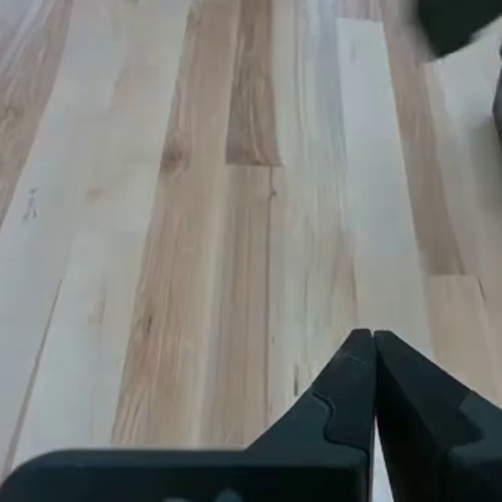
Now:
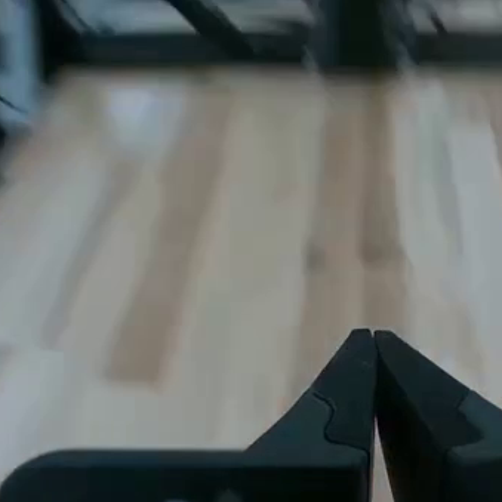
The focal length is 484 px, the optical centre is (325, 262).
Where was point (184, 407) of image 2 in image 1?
[1, 334]
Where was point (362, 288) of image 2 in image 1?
[227, 194]
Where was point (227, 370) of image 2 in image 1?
[59, 289]
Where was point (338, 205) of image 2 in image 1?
[205, 98]
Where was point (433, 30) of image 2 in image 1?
out of view
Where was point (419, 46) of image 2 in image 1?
out of view
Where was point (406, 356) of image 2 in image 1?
on the gripper
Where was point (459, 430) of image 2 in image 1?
on the gripper
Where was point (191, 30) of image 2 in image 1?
out of view
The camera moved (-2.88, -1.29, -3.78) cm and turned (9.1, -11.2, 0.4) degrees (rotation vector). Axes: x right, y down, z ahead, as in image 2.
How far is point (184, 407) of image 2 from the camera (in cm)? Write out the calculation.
Match in image 1: (1, 334)
Lens distortion: small
Corrected for the turn = (1, 334) rotated by (-9.1, 11.2, -0.4) degrees = (116, 405)
Disparity in x = 116 − 184 = -68 px
Pixels from centre = 116 − 325 = -209 px
Depth = (focal length × move right − pixels from centre × move ahead) ÷ disparity = (484 × (-2.88) − (-209) × (-3.78)) ÷ (-68) = (-1393.92 − 790.02) ÷ (-68) = -2183.94 ÷ (-68) = 32.1 cm
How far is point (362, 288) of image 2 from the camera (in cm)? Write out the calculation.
Match in image 1: (227, 194)
Lens distortion: small
Corrected for the turn = (227, 194) rotated by (-9.1, 11.2, -0.4) degrees = (323, 272)
Disparity in x = 323 − 362 = -39 px
Pixels from centre = 323 − 325 = -2 px
Depth = (focal length × move right − pixels from centre × move ahead) ÷ disparity = (484 × (-2.88) − (-2) × (-3.78)) ÷ (-39) = (-1393.92 − 7.56) ÷ (-39) = -1401.48 ÷ (-39) = 35.9 cm
